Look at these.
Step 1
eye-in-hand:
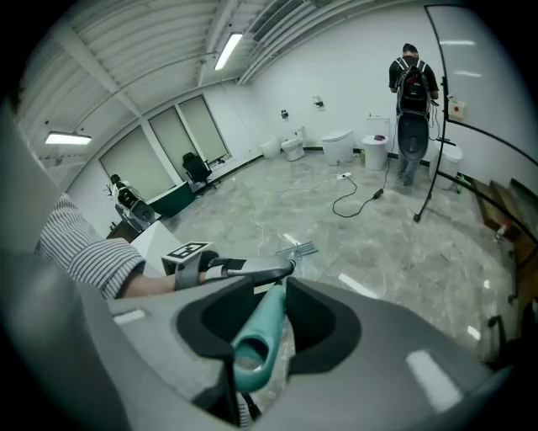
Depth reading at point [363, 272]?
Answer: 693 mm
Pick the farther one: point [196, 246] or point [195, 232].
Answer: point [195, 232]
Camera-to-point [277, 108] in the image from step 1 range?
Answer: 3032 mm
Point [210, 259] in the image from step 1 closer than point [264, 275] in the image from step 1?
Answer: no
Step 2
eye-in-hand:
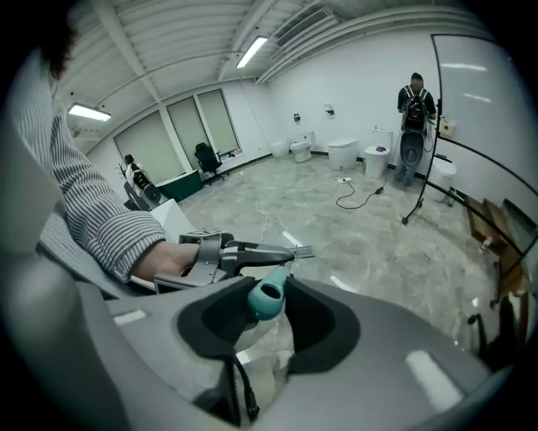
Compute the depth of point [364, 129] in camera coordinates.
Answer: 1879 mm
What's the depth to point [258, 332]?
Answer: 631 mm
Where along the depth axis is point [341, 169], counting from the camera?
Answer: 2127 mm
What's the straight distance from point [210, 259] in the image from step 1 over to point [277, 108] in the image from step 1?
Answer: 4272 mm
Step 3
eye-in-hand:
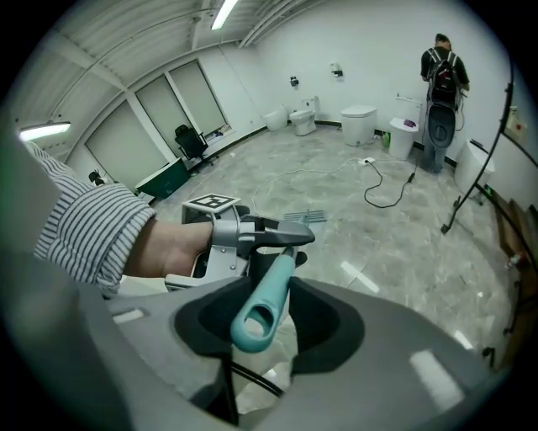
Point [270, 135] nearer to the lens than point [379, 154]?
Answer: no
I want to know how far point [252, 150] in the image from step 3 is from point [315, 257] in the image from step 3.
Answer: 2439 mm
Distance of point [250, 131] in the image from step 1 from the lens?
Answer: 3688 mm
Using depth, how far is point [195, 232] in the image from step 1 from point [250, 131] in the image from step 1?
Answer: 3603 mm
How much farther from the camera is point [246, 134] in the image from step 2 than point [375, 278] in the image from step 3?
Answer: 3133 mm
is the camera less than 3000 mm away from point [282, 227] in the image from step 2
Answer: yes
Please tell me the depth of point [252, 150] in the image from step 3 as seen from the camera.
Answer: 2473 mm
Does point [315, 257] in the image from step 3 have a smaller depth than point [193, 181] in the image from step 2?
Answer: yes
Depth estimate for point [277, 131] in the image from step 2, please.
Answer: 4096 mm
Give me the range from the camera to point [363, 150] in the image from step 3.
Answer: 1406 mm
